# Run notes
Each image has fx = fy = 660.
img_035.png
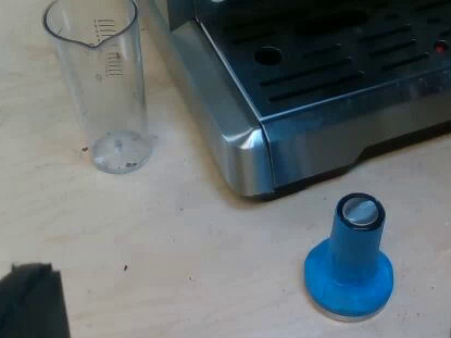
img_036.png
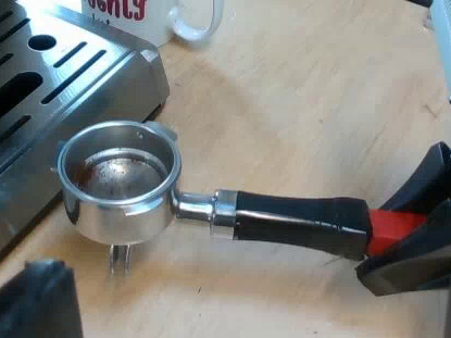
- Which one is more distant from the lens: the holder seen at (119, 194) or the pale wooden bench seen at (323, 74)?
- the pale wooden bench
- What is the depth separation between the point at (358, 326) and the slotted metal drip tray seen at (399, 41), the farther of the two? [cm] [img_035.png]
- roughly 7.6 centimetres
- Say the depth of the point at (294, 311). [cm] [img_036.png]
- roughly 39.1 centimetres
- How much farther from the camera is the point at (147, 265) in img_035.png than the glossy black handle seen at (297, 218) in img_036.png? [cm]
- 5.9 centimetres
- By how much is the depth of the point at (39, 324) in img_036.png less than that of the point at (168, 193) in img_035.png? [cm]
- 32.6 centimetres
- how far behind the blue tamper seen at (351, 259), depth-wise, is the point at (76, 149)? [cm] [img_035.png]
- roughly 11.8 centimetres
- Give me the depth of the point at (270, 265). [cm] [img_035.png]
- roughly 38.9 centimetres
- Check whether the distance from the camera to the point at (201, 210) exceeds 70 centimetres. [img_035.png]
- no
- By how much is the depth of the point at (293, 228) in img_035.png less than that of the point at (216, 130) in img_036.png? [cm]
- 8.6 centimetres
